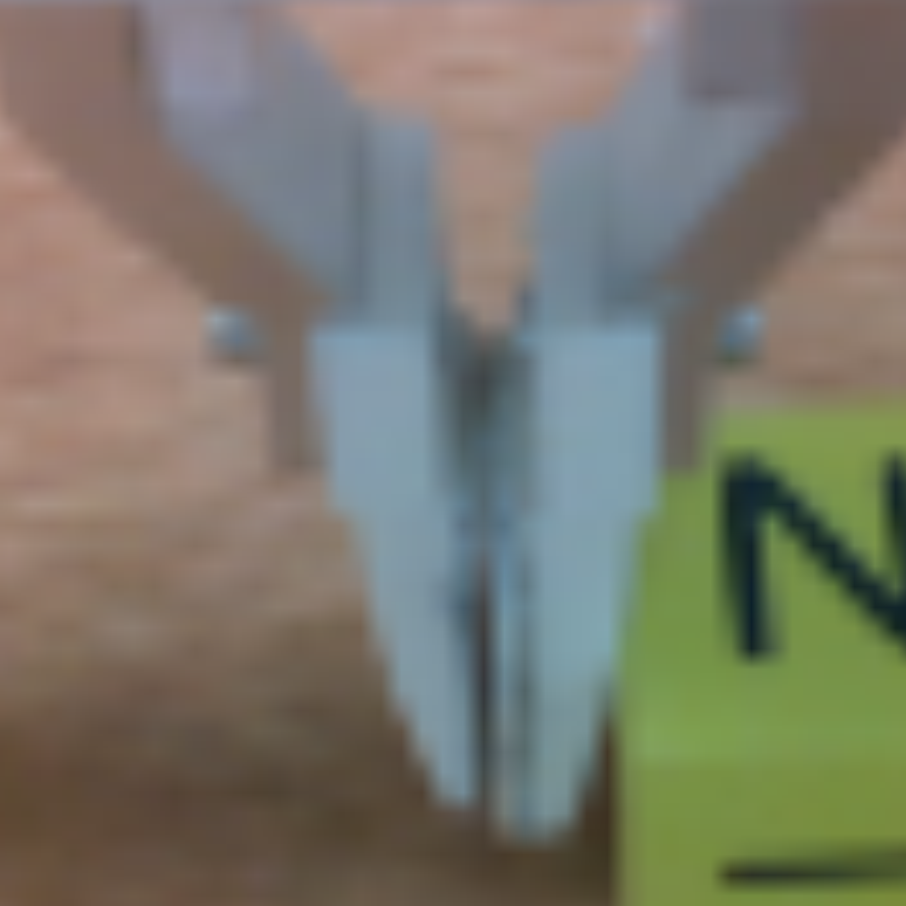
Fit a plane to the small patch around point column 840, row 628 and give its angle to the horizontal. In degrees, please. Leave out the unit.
49
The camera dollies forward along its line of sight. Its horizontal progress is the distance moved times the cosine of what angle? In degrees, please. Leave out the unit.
48
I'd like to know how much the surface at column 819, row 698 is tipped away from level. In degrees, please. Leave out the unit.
40
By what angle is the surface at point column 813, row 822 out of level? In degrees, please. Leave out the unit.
82
